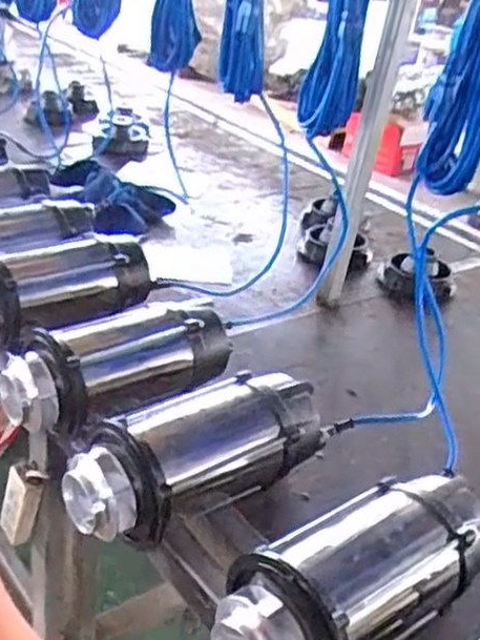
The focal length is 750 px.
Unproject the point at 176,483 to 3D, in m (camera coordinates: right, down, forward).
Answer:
(-0.067, 0.174, 0.779)

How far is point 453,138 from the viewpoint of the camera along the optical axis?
87.8cm

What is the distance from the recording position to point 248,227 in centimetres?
162.3

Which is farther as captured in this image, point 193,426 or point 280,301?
point 280,301

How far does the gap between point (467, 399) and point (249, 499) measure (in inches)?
15.67

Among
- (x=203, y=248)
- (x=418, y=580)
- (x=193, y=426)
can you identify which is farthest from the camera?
(x=203, y=248)

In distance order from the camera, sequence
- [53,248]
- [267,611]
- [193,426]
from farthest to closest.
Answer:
[53,248]
[193,426]
[267,611]

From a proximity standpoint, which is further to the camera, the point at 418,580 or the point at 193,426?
the point at 193,426

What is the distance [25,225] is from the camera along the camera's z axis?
4.175ft

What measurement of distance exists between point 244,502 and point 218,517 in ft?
0.20

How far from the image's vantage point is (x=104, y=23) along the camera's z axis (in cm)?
134.3

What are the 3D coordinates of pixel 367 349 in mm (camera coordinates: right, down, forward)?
(201, 50, 1229)

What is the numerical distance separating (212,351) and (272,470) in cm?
20.6

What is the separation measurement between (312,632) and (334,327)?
0.72 m

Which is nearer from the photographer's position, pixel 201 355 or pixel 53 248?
pixel 201 355

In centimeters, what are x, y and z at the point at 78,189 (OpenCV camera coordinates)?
(-34.8, -27.5, 161.8)

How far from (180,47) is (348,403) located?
2.274 feet

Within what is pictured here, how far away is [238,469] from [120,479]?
16.2 cm

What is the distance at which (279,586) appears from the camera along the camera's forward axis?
0.63 meters

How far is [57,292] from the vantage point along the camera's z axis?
3.772 feet

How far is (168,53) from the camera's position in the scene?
4.562 feet

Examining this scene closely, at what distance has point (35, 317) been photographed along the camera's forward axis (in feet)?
3.61

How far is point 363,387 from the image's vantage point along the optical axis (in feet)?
3.70
